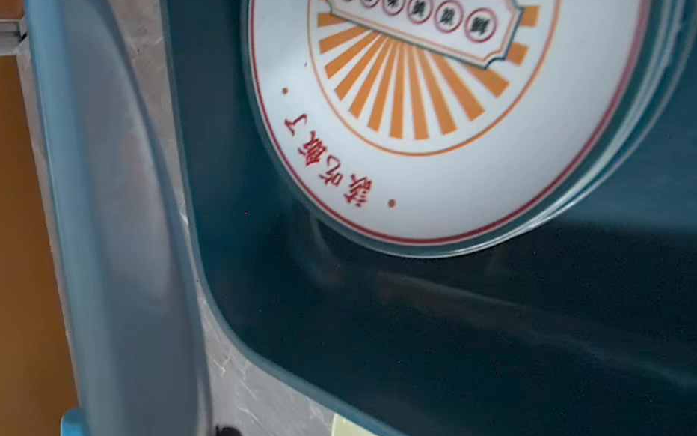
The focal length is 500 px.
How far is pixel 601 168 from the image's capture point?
0.185 meters

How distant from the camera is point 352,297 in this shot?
28.1 centimetres

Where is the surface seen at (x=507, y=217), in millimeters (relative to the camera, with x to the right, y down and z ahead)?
(49, -1, 194)

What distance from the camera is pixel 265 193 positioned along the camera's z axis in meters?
0.291

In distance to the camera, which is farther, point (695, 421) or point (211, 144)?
point (211, 144)

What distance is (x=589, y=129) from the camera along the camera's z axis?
177 millimetres

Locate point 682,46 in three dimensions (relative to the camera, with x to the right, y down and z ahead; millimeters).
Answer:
(86, -45, 168)

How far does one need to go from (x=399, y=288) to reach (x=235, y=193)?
95 millimetres

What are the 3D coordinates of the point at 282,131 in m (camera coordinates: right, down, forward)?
(-0.035, -0.042, 0.261)

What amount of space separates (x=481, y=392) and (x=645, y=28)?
12.5cm

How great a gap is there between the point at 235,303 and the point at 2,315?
601mm

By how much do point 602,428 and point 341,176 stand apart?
0.122m

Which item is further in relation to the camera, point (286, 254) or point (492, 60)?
point (286, 254)

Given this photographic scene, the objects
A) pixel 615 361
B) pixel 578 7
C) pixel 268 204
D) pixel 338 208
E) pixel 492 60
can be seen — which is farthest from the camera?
pixel 268 204

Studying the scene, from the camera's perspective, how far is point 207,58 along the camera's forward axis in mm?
257

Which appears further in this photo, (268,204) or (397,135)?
(268,204)

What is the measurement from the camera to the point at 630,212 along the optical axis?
0.681 feet

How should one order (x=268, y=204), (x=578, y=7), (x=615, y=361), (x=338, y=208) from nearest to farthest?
(x=578, y=7) → (x=615, y=361) → (x=338, y=208) → (x=268, y=204)

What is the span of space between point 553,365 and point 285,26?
17.5 cm

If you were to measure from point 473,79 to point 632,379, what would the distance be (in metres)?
0.108

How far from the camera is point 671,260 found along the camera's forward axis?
0.670 ft

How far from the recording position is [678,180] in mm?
197

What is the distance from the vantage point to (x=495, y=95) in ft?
0.644
